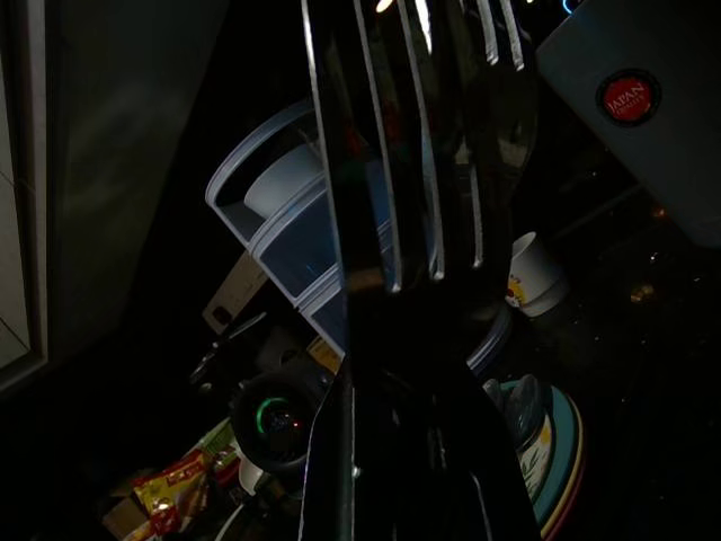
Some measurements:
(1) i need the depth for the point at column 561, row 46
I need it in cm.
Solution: 38.2 centimeters.
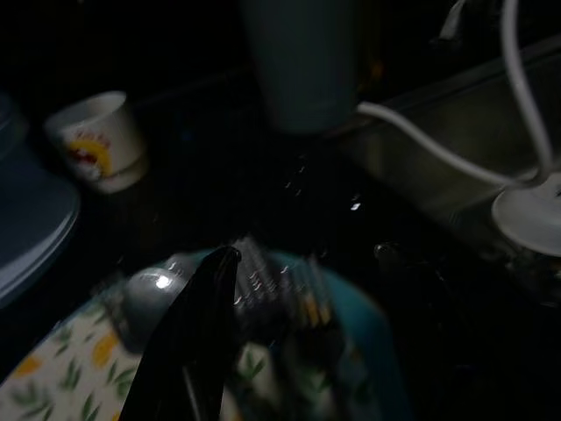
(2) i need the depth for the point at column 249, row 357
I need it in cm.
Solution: 17.6 centimeters.
